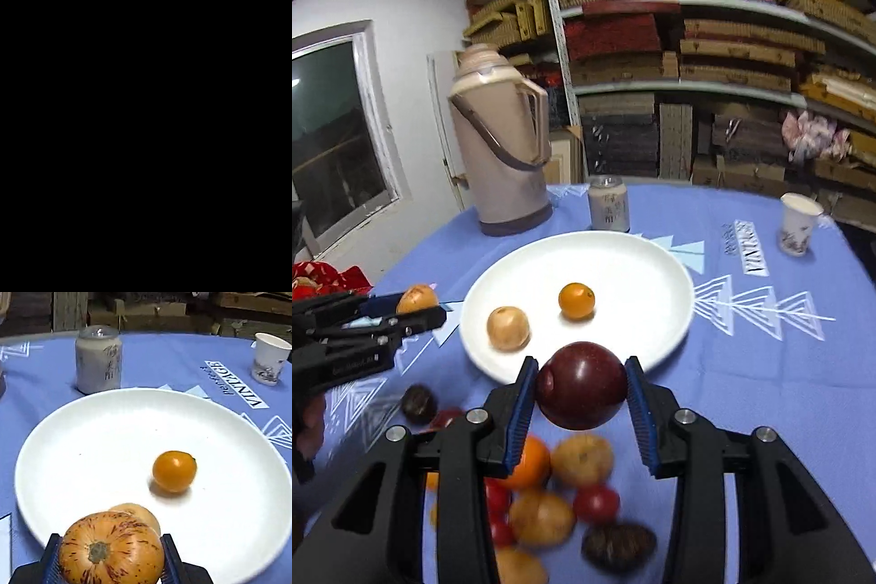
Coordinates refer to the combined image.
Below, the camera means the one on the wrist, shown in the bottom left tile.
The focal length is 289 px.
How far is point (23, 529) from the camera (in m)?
0.237
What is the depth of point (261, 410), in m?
0.393
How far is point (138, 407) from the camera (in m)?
0.341
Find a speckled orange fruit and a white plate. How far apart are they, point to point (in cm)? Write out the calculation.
Speckled orange fruit: pixel (111, 565), depth ≈ 9.4 cm
White plate: pixel (92, 449), depth ≈ 30.3 cm
Difference in the image plane ≈ 5.6 cm
Depth difference = 30.3 − 9.4 = 20.9 cm
Distance = √(difference in the image plane² + depth difference²) = √(5.6² + 20.9²) = 21.6 cm
